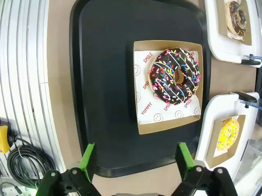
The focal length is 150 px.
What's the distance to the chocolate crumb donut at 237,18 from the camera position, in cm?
25.0
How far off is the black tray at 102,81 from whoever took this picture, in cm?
23.1
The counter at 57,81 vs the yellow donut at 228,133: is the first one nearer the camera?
yep
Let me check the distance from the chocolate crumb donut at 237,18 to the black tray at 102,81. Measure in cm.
35.0
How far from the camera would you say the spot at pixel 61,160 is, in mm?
378
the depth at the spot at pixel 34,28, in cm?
27.7
